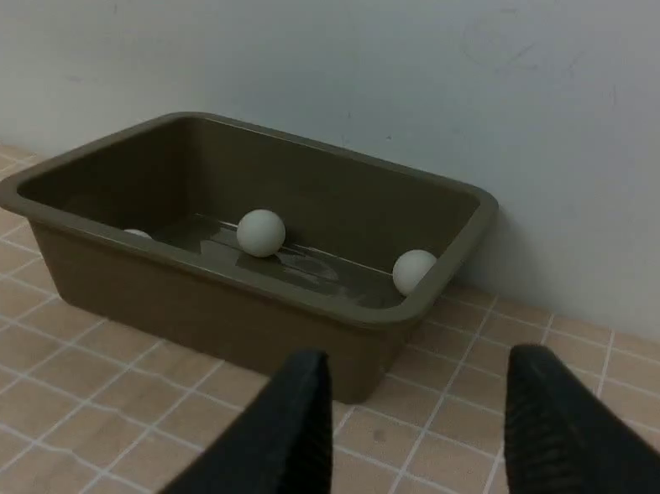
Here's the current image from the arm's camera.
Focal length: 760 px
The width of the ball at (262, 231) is 4.0 centimetres.
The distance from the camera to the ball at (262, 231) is 62.7 centimetres.
